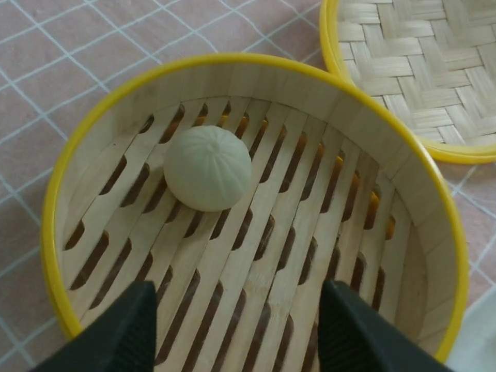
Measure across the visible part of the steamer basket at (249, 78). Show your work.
Actual size ≈ 21.6 cm
Edge pixels: (42, 212), (458, 212)
Size in the image = 458 − 42 = 416 px
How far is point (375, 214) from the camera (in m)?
0.281
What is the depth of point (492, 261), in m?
0.306
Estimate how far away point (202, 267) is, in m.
0.248
